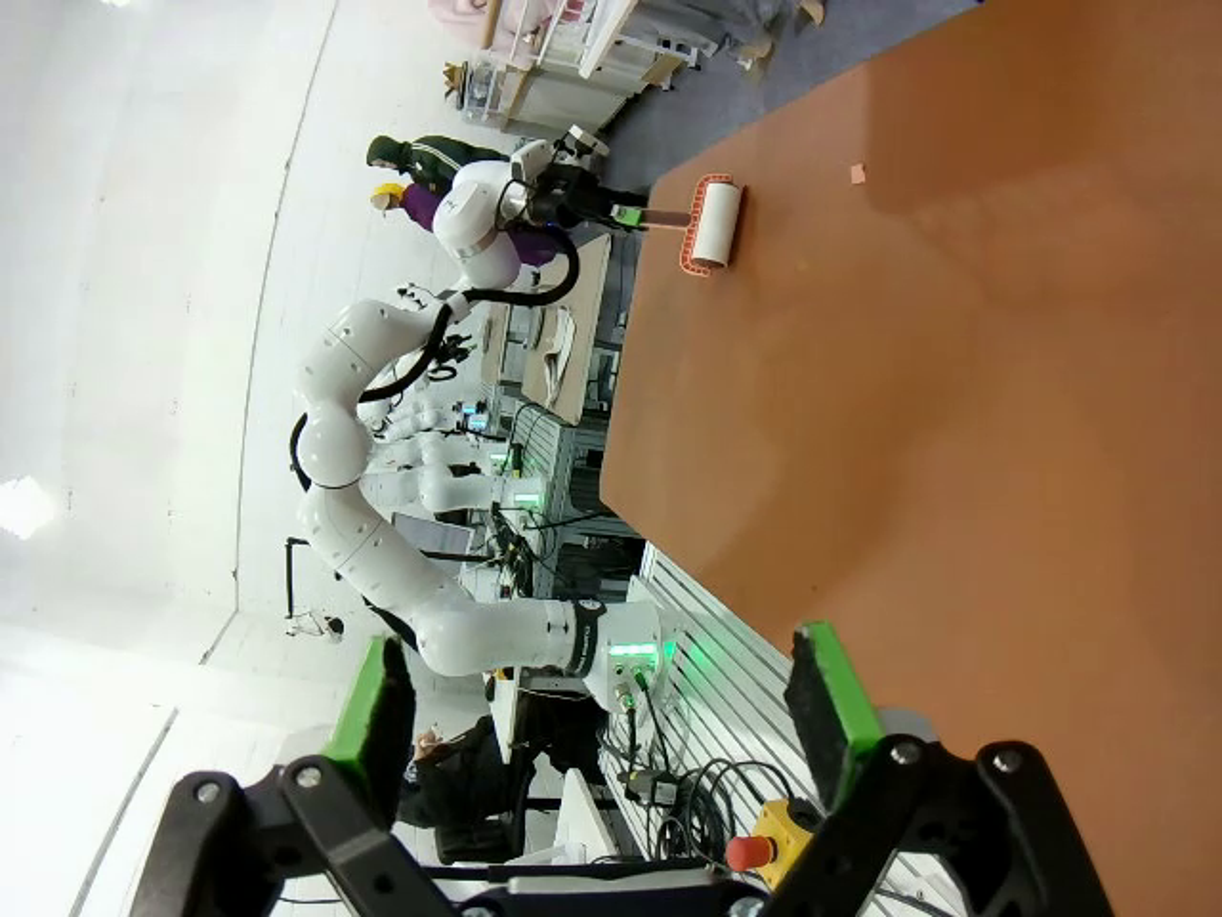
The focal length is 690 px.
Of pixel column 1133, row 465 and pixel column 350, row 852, pixel column 350, row 852 is higher.
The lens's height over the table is 37 cm.
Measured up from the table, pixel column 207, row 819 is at 40 cm.
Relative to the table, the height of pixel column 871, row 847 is 30 cm.
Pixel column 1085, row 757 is 0 cm above the table.
